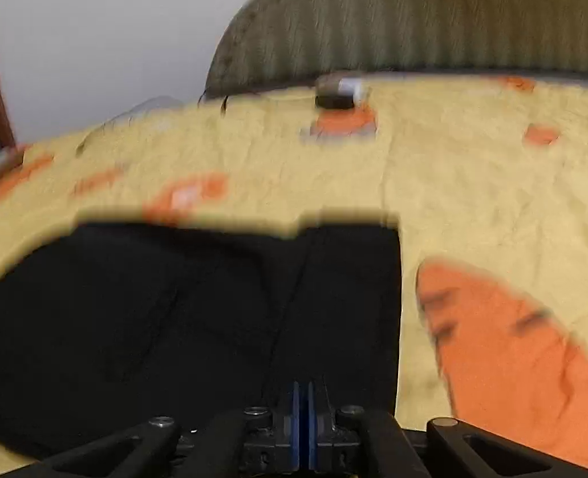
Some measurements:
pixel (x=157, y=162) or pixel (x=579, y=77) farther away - pixel (x=579, y=77)
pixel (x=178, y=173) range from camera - 18.9 inches
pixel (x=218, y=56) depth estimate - 44.8 inches
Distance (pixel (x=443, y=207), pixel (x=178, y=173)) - 11.8 inches
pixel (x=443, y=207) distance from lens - 12.8 inches
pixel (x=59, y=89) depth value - 46.9 inches
